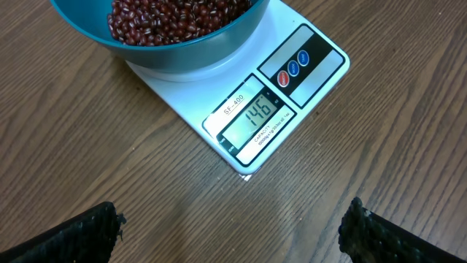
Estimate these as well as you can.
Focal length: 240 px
Input: Give me the side offset to the bowl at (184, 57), measured from the fingertips. In meters, please. No need to be exact.
Output: 0.03 to the left
Input: how to center the jaws on the white scale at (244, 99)? left or right, up or down, how much
In meters, please. No need to be exact.
Output: 0.01 to the right / 0.00 up
Input: Which way should the end effector shift to line up with the display at (252, 117), left or right?
Output: right
Input: Work out whether, in its camera frame, the gripper shifts up or down to point straight at the bowl.
Output: up
Input: distance camera the white scale
In meters, please. No need to be exact. Just the number.
Output: 0.21
Input: In the direction the gripper is pointing, how far off is the display at (252, 117)? In meters, please. No need to be exact. Just the number.
Output: 0.13
